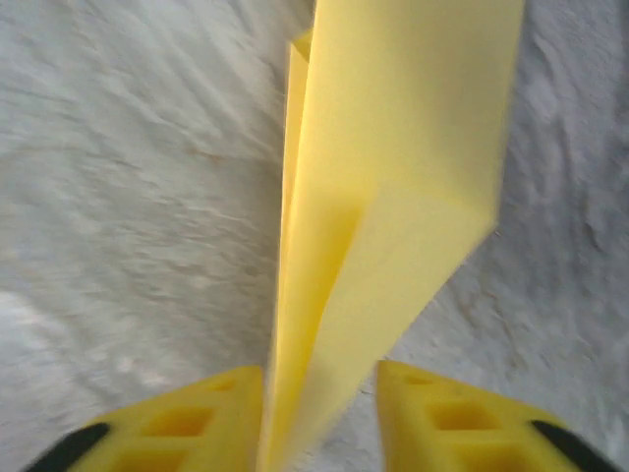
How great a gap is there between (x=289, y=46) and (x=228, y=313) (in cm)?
8.8

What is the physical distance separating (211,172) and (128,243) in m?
0.032

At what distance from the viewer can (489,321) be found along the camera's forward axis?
0.598 feet

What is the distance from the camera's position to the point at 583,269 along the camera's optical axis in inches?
8.13

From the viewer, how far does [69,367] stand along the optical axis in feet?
0.364

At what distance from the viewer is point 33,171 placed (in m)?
0.099

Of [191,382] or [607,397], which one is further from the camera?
[607,397]

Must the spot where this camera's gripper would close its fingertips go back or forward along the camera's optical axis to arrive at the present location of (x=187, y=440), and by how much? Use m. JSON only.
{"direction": "back", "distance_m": 0.033}

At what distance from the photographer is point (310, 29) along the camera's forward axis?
4.79 inches

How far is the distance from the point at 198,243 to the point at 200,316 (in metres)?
0.024

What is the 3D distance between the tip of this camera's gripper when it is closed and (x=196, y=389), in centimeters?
3.0

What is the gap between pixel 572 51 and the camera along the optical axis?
17.3 centimetres

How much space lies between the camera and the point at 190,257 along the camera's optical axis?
12.0 cm

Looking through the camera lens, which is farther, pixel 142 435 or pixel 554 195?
pixel 554 195

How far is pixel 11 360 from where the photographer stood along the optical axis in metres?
0.105

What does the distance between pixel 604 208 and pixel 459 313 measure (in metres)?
0.108

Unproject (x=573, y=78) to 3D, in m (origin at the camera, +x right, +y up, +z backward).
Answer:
(0.120, 0.074, -0.176)

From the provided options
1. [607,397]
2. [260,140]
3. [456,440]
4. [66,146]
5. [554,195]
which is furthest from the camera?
[607,397]

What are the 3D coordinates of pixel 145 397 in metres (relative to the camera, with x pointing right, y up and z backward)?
(-0.054, -0.052, -0.122)

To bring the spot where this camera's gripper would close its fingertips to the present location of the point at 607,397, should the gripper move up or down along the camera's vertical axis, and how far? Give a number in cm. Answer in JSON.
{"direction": "down", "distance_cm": 6.7}

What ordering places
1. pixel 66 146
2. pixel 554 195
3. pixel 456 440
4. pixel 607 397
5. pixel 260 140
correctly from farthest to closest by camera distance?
1. pixel 607 397
2. pixel 554 195
3. pixel 260 140
4. pixel 66 146
5. pixel 456 440

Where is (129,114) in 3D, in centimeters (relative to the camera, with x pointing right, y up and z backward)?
(-5.2, 3.4, -10.6)

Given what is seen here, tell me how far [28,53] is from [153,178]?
4.1 cm

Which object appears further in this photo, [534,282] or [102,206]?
[534,282]

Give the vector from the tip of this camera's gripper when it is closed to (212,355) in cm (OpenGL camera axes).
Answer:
(-3.6, -0.5, -3.5)

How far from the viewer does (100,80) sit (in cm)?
10.2
